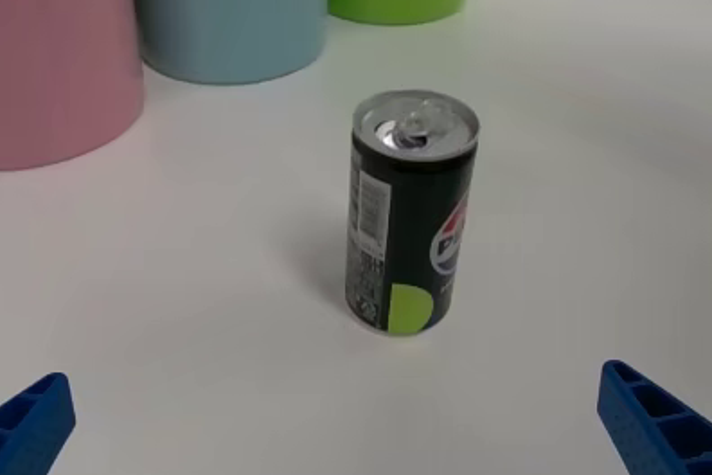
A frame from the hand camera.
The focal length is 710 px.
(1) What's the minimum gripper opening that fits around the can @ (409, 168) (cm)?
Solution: 4.9 centimetres
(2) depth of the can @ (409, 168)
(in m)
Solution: 0.274 metres
